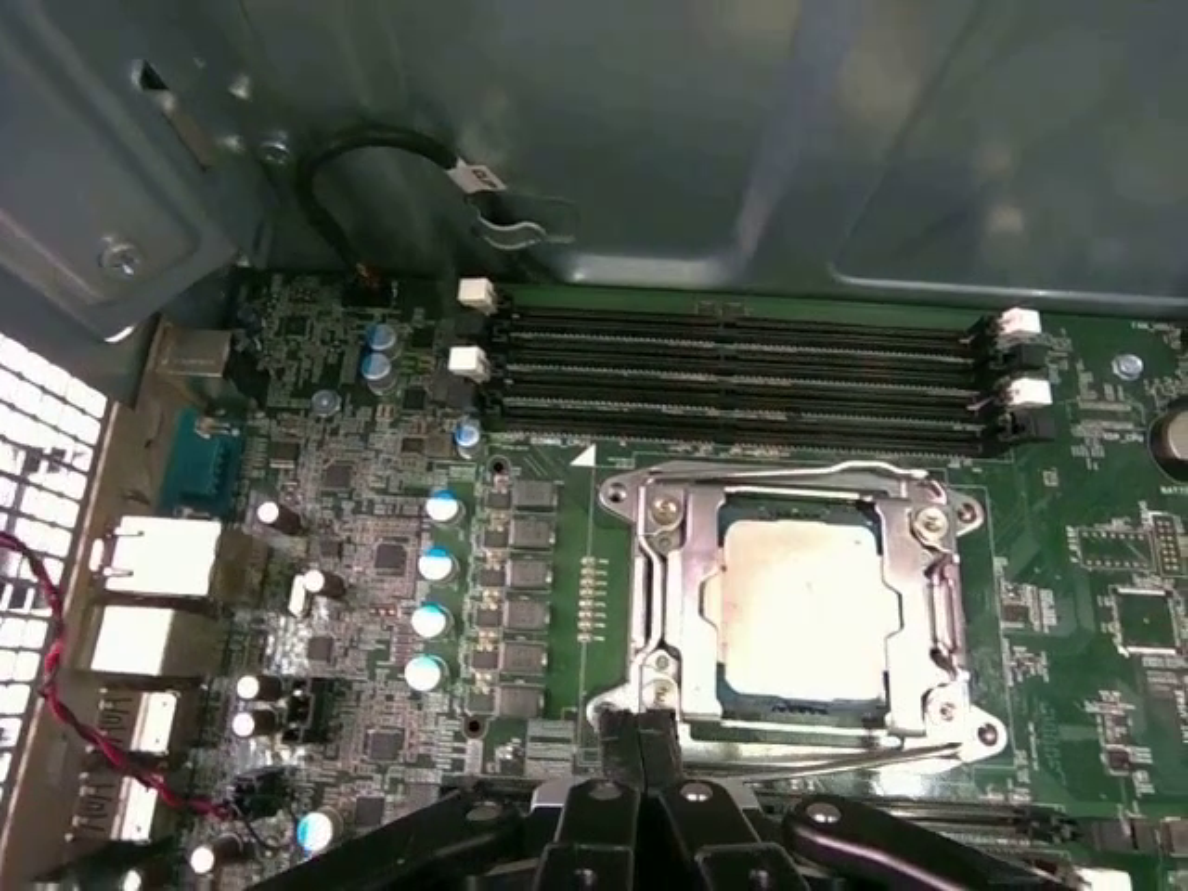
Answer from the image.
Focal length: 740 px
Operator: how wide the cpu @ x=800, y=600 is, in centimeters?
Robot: About 5.0 cm
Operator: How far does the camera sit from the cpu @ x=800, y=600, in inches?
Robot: About 7.3 in
